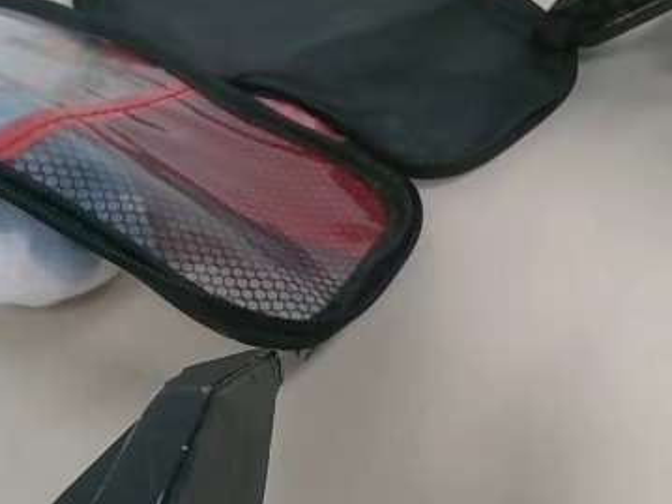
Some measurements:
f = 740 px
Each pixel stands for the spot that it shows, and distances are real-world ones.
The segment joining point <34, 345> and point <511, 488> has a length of 152mm.
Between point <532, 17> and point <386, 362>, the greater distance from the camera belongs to point <532, 17>.
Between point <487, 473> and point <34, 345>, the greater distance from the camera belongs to point <34, 345>.
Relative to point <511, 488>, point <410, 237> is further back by 68mm.
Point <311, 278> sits 238mm from the camera.
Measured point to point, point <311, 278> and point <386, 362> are 36mm apart.
